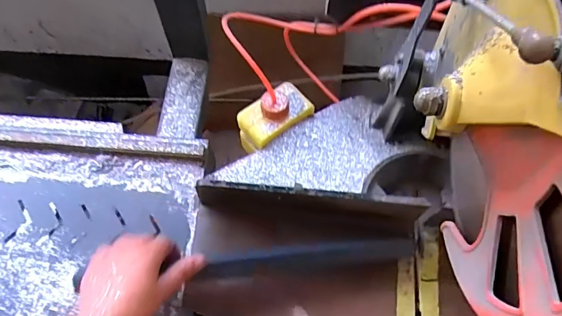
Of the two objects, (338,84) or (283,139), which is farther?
(338,84)

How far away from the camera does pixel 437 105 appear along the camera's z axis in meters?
0.30

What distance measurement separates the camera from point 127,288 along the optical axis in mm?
420

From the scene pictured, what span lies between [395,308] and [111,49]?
3.373 feet

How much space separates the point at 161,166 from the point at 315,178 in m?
0.21

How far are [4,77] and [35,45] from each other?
0.24 meters

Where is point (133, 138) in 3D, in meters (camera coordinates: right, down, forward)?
(-0.207, -0.028, 0.603)

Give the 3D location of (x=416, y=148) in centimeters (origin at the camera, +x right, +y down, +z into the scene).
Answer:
(17.7, -1.2, 56.0)

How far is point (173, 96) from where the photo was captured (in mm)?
666

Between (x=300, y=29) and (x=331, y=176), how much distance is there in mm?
248

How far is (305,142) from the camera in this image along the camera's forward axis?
59.8 cm

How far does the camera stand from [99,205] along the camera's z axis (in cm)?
57.4

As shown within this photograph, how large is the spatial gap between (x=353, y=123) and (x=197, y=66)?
0.27m

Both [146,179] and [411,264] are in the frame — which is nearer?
[411,264]

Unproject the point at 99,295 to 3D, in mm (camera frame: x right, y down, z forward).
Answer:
(-174, 132, 413)

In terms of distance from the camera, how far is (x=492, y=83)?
270 mm

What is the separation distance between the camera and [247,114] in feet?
1.99

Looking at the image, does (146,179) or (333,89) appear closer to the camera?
(146,179)

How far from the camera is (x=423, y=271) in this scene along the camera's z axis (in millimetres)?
531

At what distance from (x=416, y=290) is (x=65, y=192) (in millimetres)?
474

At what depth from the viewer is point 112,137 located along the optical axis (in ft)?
1.99
